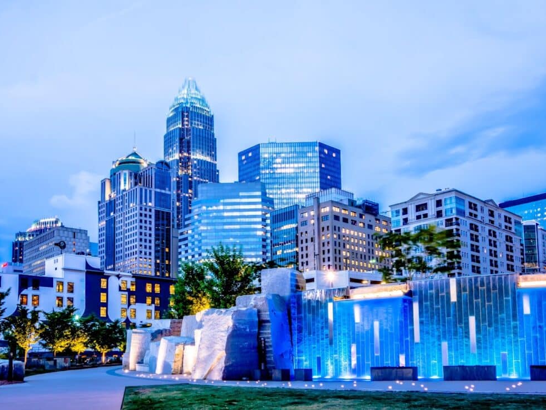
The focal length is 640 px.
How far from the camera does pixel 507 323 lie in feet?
102

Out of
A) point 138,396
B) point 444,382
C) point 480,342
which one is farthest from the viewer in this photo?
point 480,342

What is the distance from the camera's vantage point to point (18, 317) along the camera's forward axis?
58875 mm

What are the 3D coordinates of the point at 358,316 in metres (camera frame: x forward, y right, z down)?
(35.46, 4.72, 6.15)

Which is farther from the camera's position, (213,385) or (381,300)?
(381,300)

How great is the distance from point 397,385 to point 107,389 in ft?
40.1

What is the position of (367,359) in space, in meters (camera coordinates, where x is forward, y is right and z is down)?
(34.59, 5.09, 8.32)

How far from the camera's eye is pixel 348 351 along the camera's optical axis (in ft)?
116

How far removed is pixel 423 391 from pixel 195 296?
137 ft

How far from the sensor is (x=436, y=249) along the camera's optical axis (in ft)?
203

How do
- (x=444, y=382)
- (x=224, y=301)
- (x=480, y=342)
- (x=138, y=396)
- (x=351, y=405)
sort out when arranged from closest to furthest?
(x=351, y=405) → (x=138, y=396) → (x=444, y=382) → (x=480, y=342) → (x=224, y=301)

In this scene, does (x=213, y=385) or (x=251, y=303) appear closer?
(x=213, y=385)

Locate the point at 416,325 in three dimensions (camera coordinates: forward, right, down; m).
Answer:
(33.41, 7.44, 6.25)

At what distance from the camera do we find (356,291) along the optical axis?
35924 mm

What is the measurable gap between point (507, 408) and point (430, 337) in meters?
16.5

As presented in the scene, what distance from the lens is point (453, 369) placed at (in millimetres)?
28068

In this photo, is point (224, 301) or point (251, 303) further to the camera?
point (224, 301)

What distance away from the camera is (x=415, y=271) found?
69194 mm

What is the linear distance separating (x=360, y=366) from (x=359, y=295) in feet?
12.6

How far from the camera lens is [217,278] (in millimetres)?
57114

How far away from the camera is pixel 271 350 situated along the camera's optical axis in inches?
1399

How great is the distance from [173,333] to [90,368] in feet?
37.3

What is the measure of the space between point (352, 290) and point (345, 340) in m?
2.82
